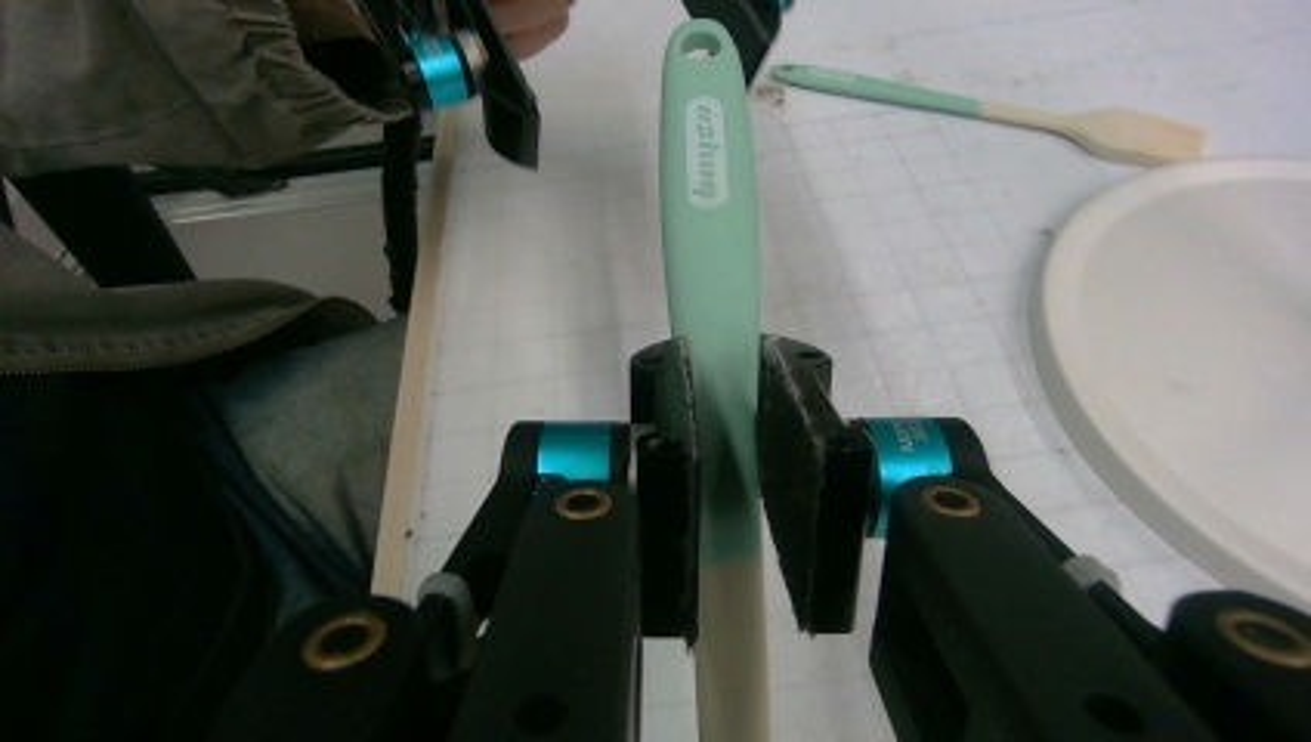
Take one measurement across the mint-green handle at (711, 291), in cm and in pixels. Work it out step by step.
Physical size: about 1.3 cm
Edge pixels: (669, 293), (758, 289)
Apparent size = sqrt((758 - 669)^2 + (293 - 289)^2) = 89 px
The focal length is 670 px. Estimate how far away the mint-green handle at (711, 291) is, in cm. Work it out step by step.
Depth = focal length * physical size / apparent size = 670 * 1.3 / 89 = 9.8 cm
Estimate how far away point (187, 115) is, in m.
0.30
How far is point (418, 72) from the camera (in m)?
0.16
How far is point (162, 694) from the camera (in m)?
0.26
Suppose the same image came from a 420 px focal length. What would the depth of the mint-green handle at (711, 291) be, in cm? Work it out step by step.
Depth = focal length * physical size / apparent size = 420 * 1.3 / 89 = 6.1 cm
